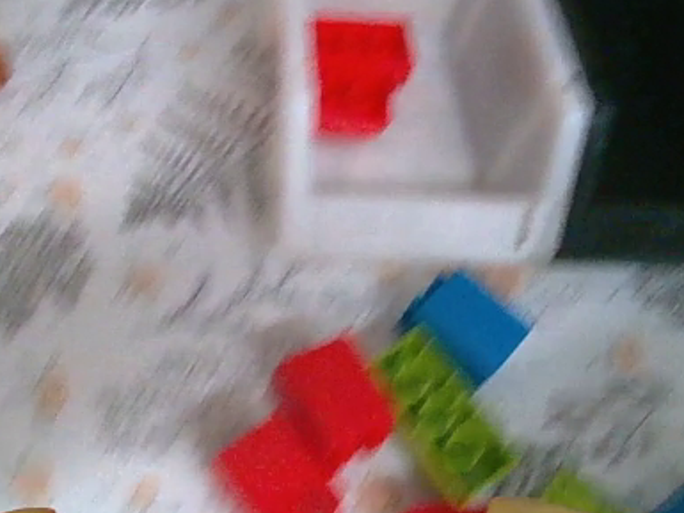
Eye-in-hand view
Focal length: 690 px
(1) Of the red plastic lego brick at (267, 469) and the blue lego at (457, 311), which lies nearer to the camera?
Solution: The red plastic lego brick.
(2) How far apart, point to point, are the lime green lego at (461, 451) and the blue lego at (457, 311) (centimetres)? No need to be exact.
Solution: 6 centimetres.
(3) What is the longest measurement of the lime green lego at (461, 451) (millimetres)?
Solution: 64 millimetres.
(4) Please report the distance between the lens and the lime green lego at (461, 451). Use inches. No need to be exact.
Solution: 10 inches.
